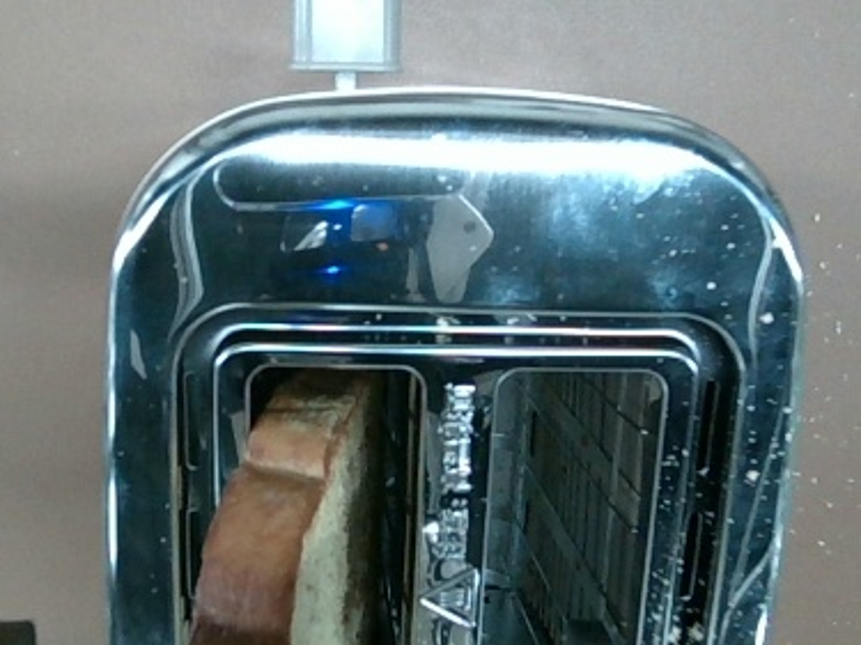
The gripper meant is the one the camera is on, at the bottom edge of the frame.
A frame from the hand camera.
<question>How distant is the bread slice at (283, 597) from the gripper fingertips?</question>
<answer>Distance is 0.017 metres.</answer>
